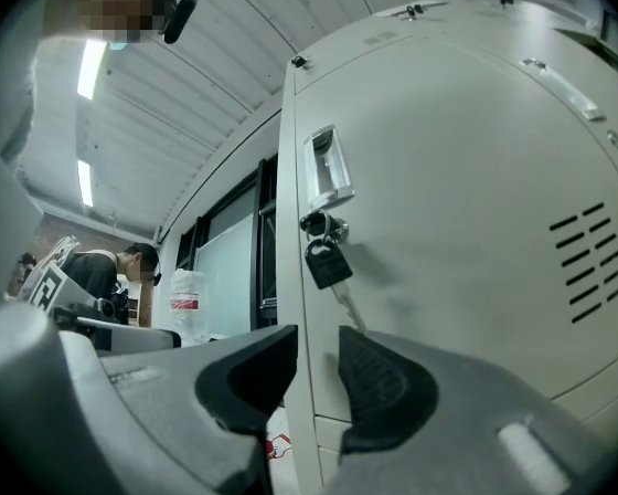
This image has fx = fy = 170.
camera-to-locker door at (459, 159) distance ... 0.087 metres.
camera-to-spot at (208, 278) distance ... 1.142 metres.
camera-to-spot at (182, 250) distance ... 2.902 metres.
camera-to-spot at (169, 198) distance ... 2.373 metres.
camera-to-spot at (326, 356) distance ... 0.115 metres.
camera-to-spot at (291, 254) distance ... 0.160 metres.
